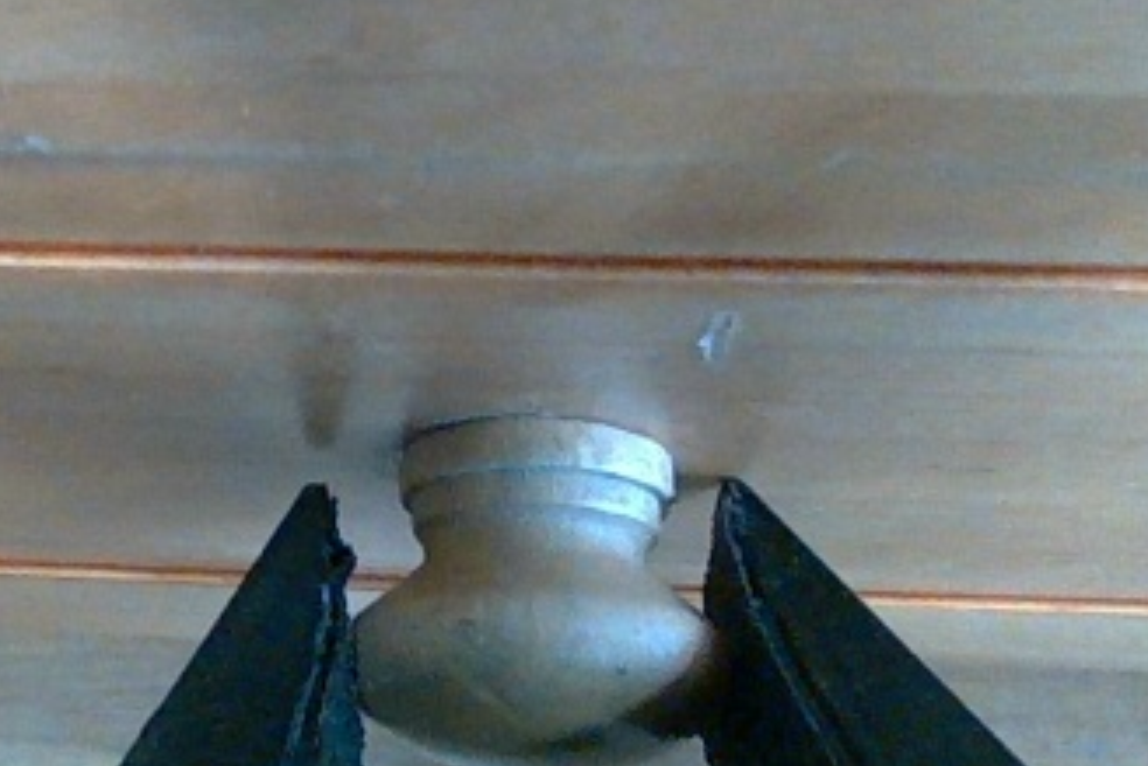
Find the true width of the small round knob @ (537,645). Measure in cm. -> Probably around 1.8cm.
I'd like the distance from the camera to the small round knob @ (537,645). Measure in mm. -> It's 82mm away.
